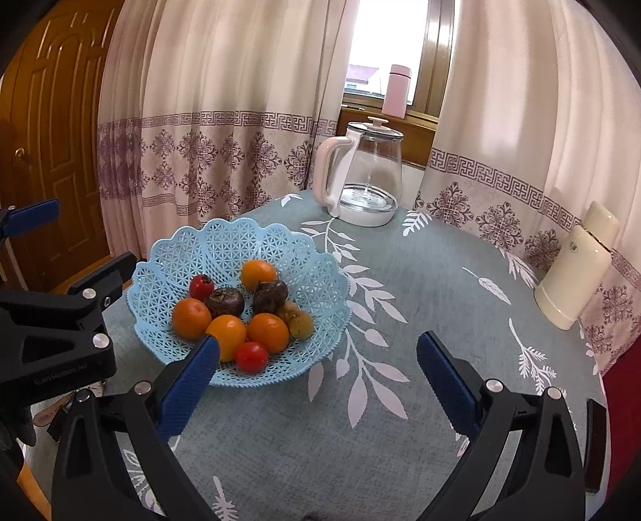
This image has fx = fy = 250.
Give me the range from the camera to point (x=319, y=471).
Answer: 0.136 m
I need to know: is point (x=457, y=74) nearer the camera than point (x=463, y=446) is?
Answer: no
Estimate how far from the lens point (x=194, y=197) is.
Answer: 0.950 m
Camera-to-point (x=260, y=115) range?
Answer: 0.642 m
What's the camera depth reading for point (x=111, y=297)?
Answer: 0.088 m
